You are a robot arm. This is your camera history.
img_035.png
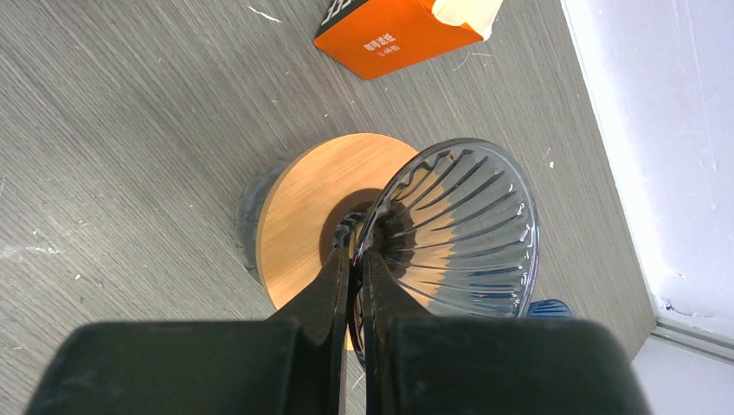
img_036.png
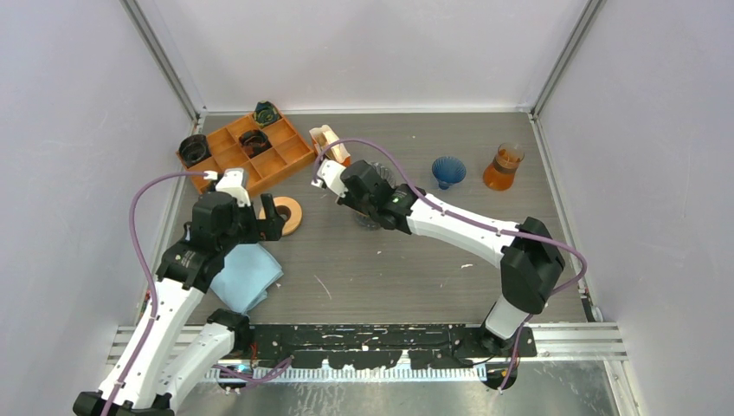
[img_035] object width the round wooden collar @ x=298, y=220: 3.8 cm.
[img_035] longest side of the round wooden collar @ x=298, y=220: 9.3 cm.
